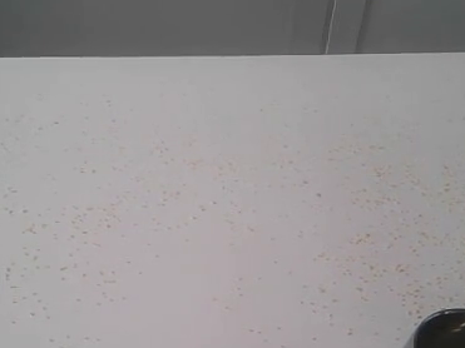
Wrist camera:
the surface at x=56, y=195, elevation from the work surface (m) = 0.000
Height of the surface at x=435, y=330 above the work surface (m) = 0.056
